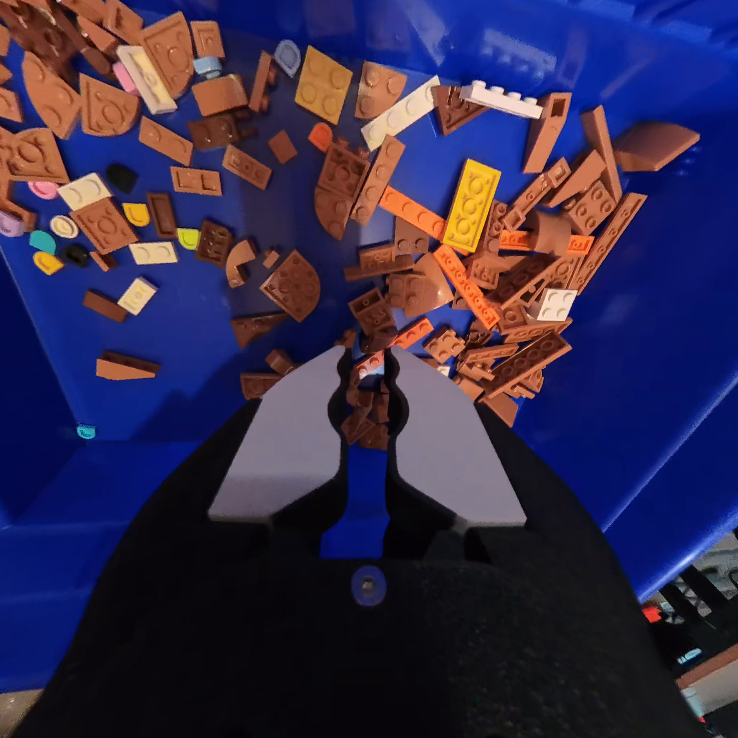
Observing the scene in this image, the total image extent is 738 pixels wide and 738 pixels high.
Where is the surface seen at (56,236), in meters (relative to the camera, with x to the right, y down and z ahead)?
(-0.124, -0.052, 0.122)

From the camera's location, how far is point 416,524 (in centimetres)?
7.2

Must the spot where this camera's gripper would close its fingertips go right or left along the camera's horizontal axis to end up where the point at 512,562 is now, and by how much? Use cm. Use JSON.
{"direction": "right", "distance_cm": 2.6}

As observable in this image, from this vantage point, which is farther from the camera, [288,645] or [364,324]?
[364,324]

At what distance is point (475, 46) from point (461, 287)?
80 mm

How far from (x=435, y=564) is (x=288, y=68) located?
14.9cm

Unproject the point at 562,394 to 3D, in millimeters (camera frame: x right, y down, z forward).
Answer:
(109, 15, 174)

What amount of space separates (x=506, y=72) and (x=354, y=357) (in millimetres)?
126

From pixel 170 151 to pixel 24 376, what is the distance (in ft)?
0.385

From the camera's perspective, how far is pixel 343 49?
4.06 inches

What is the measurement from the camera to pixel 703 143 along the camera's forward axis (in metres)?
0.115

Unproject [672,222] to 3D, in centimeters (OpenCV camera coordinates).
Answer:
(12.2, -5.9, 12.5)

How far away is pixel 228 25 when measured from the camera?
0.098 meters

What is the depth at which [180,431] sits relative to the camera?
0.179 meters

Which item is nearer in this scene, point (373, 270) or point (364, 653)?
point (364, 653)

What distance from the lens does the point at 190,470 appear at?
7.2cm

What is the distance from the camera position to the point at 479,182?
0.129 metres

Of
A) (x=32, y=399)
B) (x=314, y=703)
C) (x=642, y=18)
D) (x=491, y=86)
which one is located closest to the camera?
(x=314, y=703)

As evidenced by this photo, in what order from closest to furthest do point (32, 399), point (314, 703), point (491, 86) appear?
point (314, 703)
point (491, 86)
point (32, 399)

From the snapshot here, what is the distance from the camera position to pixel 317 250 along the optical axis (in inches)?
5.43

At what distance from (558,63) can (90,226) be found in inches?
6.80

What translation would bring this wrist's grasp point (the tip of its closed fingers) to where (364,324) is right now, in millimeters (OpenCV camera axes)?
(-2, -14, 9)

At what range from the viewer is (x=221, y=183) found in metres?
0.120

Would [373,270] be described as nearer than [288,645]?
No

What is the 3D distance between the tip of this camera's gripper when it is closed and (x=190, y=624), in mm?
112

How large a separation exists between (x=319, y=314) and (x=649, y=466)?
0.530 ft

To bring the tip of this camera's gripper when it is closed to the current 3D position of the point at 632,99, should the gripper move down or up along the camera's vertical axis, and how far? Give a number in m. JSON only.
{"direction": "up", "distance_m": 0.089}
